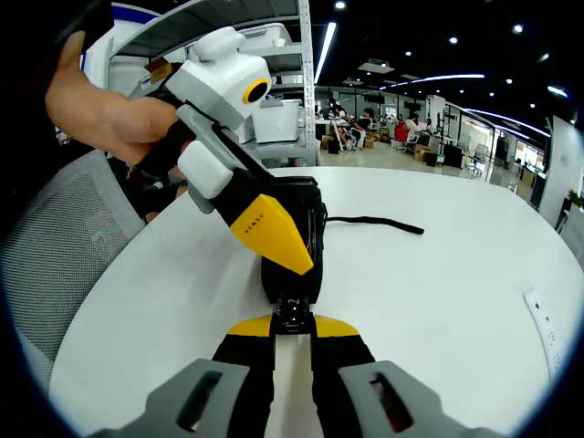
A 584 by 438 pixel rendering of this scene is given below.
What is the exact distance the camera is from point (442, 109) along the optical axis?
361.6cm

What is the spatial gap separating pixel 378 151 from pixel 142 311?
183.46 inches

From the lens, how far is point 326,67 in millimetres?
3974

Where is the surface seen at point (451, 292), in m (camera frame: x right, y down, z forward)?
(0.151, 0.065, 0.134)

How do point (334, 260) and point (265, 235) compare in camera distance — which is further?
point (334, 260)

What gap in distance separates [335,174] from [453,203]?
0.27 metres

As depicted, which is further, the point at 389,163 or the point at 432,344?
the point at 389,163

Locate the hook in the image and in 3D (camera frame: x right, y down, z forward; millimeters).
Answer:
(292, 313), at (-2, 56, 114)

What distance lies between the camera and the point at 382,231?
0.743 feet

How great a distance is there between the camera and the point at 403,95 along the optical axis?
418.0 centimetres

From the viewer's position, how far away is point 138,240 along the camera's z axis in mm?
236

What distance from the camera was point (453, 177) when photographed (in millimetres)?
435

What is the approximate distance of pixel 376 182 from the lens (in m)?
0.37

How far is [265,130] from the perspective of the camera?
102.6 cm

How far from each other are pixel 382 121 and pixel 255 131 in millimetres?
5139

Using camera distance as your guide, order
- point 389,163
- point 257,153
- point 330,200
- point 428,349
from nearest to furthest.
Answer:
1. point 428,349
2. point 330,200
3. point 257,153
4. point 389,163

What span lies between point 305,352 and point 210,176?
0.413ft

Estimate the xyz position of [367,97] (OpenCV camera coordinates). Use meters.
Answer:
(2.145, -3.834, 4.539)
